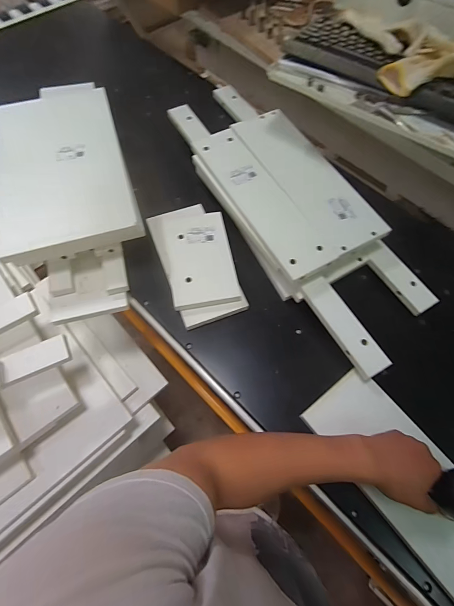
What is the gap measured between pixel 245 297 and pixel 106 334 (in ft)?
1.270

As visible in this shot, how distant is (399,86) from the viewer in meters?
0.542

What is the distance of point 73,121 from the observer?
673 millimetres

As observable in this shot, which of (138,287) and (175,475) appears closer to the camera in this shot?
(175,475)

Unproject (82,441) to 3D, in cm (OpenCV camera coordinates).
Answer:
(-30.1, 28.9, 67.1)

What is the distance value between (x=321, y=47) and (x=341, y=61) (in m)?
0.049

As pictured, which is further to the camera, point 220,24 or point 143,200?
point 220,24

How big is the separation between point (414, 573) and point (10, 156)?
0.973m

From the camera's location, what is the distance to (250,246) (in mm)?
677

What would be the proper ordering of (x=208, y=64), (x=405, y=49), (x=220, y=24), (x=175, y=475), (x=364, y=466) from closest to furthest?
(x=175, y=475) → (x=364, y=466) → (x=405, y=49) → (x=220, y=24) → (x=208, y=64)

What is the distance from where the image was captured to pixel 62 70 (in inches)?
39.24

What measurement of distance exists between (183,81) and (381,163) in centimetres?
70.5

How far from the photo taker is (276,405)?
583mm

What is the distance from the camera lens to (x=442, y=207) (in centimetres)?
103.7

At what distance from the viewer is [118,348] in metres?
0.795

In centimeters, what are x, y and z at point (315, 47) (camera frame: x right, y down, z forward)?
(17.0, -48.9, 61.6)

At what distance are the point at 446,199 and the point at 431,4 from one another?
55.1 cm

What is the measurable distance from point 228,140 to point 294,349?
46.9 centimetres

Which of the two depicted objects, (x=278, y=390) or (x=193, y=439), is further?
(x=193, y=439)

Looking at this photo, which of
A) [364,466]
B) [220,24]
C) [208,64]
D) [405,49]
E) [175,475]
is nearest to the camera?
[175,475]

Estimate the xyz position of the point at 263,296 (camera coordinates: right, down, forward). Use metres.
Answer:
(0.071, -0.014, 0.637)

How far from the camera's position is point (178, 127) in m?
0.779

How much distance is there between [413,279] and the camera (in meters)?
0.628
